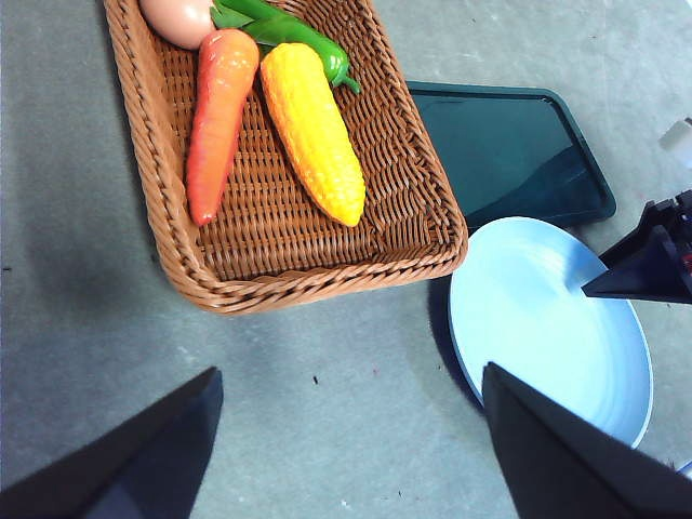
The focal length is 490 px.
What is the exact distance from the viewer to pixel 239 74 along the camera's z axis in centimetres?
32.8

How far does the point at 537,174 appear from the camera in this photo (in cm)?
50.0

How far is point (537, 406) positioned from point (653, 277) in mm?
333

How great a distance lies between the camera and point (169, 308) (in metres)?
0.29

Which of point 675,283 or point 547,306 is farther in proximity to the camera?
point 547,306

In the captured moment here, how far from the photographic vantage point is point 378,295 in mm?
362

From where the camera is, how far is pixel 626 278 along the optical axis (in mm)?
386

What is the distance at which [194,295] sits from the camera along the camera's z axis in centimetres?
23.9

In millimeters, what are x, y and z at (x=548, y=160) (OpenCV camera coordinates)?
(204, -105, 518)

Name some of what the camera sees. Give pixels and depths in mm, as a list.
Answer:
- green pepper (290,34): 370 mm
- orange carrot (217,119): 313 mm
- black tray (502,151): 491 mm
- corn (311,130): 326 mm
- basket (173,233): 247 mm

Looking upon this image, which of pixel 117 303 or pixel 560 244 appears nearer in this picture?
pixel 117 303

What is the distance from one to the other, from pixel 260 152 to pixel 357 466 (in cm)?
22.2

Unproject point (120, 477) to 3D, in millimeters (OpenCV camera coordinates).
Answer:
(-37, 34, 78)

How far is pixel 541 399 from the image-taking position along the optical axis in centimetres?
9.9

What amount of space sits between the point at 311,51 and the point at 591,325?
0.33 meters

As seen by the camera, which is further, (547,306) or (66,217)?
(547,306)

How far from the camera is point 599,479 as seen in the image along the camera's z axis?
7.3 centimetres

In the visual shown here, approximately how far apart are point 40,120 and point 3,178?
0.155 ft
